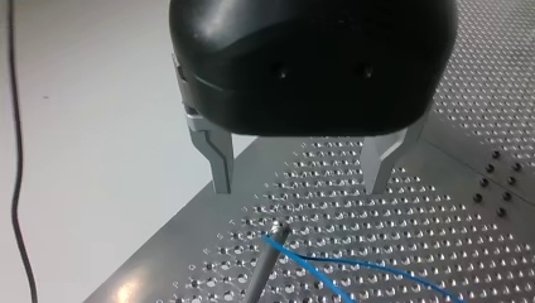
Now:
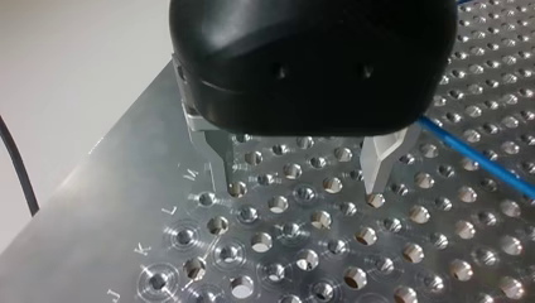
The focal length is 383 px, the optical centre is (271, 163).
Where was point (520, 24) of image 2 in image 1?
[392, 263]
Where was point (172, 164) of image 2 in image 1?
out of view
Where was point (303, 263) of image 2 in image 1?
out of view
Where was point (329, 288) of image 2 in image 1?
out of view
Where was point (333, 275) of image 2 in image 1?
out of view
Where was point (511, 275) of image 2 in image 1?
out of view
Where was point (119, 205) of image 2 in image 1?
out of view
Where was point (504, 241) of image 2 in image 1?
out of view
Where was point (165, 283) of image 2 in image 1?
out of view
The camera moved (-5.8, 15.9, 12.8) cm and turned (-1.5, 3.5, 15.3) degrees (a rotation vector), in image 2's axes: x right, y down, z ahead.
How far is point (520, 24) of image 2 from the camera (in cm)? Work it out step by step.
In image 1: (392, 263)
Lens distortion: small
With the camera's turn undone = (392, 263) rotated by (1.5, -3.5, -15.3) degrees = (386, 219)
Parallax in y = 219 - 24 = 195 px
Pixels from centre = 219 - 163 = 56 px
Depth = (focal length × move down - pixels from centre × move ahead) / parallax = (383 × 15.9 - 56 × 12.8) / 195 = (6089.7 - 716.8) / 195 = 5372.9 / 195 = 27.6 cm
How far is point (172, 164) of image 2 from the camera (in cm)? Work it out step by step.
In image 1: out of view, so can't triangulate
Estimated depth ≈ 18.2 cm
